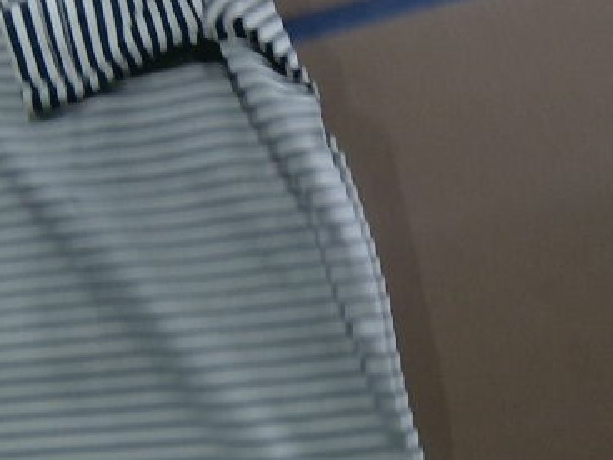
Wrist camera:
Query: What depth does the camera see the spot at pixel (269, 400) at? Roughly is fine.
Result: 0.25 m
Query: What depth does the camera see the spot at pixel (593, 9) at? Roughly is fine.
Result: 0.24 m
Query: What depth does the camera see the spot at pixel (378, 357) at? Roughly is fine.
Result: 0.25 m
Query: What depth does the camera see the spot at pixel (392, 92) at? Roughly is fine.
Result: 0.26 m
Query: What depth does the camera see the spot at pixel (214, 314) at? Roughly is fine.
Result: 0.26 m
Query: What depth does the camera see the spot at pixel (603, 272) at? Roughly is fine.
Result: 0.24 m
